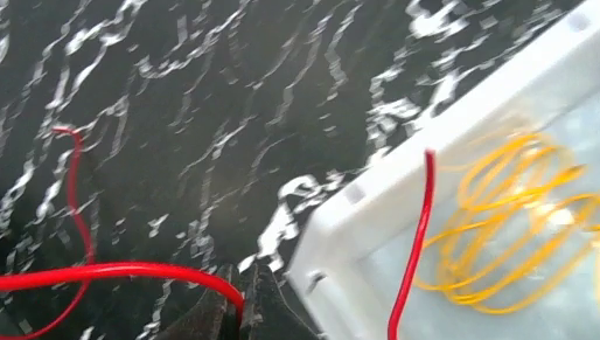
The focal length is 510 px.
I'd like the distance from the camera to the spot at pixel x=372, y=139. The depth is 26.9 cm.
I'd like the distance from the camera to the spot at pixel x=155, y=108. The depth is 33.2 cm.
I'd like the distance from the camera to the white tray at x=523, y=82. The depth is 17.0 cm.
I'd like the distance from the camera to the spot at pixel x=326, y=147. The depth is 27.9 cm.
I'd like the distance from the camera to the spot at pixel x=82, y=92. The depth is 36.3 cm.
I'd like the distance from the camera to the spot at pixel x=541, y=103. The depth is 20.0 cm.
Could you estimate how far the spot at pixel x=424, y=265 is from the camera? It's 24.2 cm away.
